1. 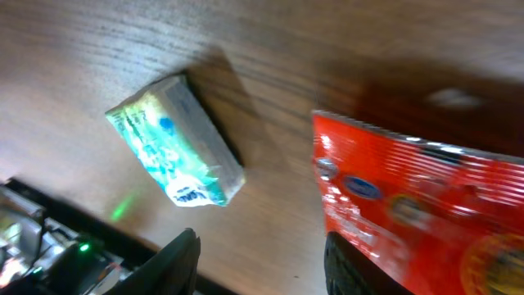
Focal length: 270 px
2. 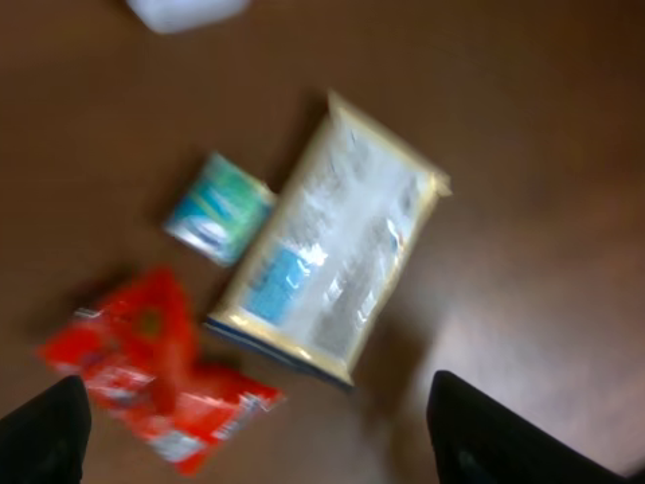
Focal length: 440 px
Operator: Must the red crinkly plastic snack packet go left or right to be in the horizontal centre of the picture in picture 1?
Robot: left
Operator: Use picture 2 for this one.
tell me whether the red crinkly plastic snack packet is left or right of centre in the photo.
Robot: left
